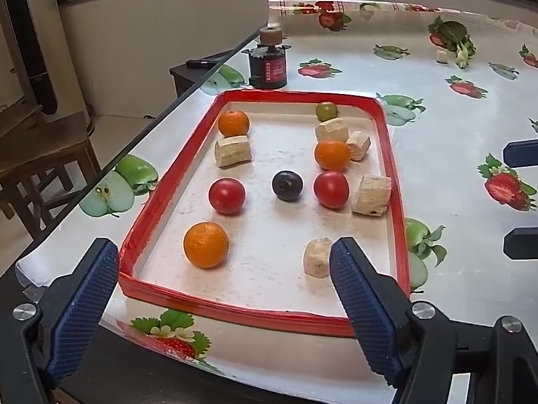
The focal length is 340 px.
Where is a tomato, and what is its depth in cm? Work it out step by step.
Location: (226, 194)
Edge pixels: (226, 177), (226, 214)
Size in the image = 214 − 177 = 37 px
Actual size ≈ 3.1 cm
Distance = focal length × actual size / size in the image = 340 × 3.1 / 37 = 28.5 cm
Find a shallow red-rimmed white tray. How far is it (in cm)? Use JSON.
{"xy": [260, 286], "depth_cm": 23.0}
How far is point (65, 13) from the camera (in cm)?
184.3
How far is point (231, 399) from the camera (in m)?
0.14
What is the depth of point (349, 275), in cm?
9.5
